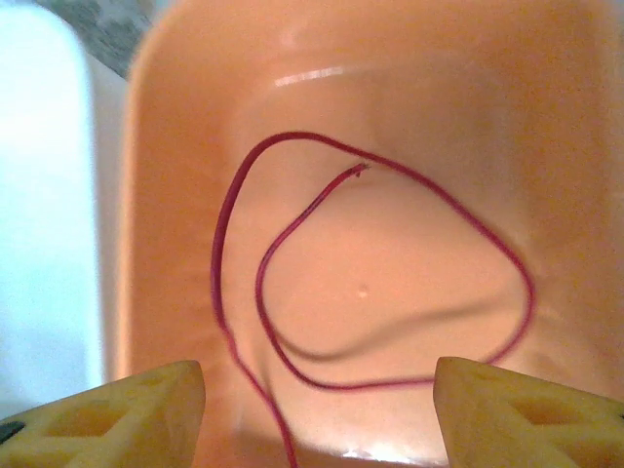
Looking at this photo, what's the depth of the point at (509, 388) (cm)? Just the number.
7.3
So how far away from us is the point at (231, 35) in this picture (cm)? Just the number.
15.8
quick q: the point at (223, 94) under 10 centimetres from the cam? True or false?
false
Is the point at (58, 158) nearer the camera than the point at (230, 68), or is it the reverse?
point at (230, 68)
So how far away from us is the point at (405, 53) in this picture (cm)? Just the number.
17.0
How far into the scene is the point at (447, 289), counting from the camera (cm)? Just the number.
16.8
Distance, the point at (230, 68) to the point at (447, 289) (cm)? Just the number.
13.8
